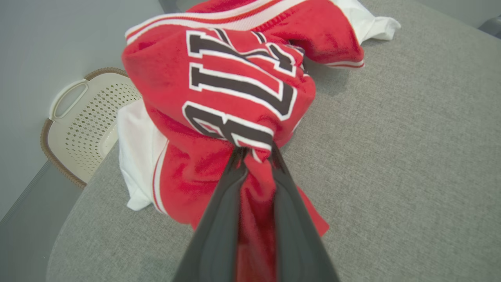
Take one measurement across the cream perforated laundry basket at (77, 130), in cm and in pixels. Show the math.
Actual size ≈ 27.1 cm
Endpoints: (54, 165), (120, 69)
Size in pixels = √((120 - 54)² + (165 - 69)²) = 116 px
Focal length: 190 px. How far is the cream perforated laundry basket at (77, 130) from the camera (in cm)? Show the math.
Distance = focal length × actual size / size in pixels = 190 × 27.1 / 116 = 44.4 cm
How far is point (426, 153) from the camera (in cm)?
15.2
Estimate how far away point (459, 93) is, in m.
0.170
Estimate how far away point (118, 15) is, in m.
0.439
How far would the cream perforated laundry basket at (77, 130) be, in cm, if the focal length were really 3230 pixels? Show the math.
Distance = focal length × actual size / size in pixels = 3230 × 27.1 / 116 = 754.6 cm
